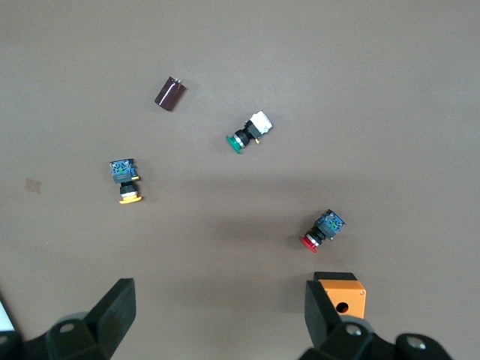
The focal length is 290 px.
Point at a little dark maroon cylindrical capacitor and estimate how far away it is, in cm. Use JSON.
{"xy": [167, 99], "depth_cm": 49.1}
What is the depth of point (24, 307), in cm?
59.4
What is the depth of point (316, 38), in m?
0.488
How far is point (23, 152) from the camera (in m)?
0.539
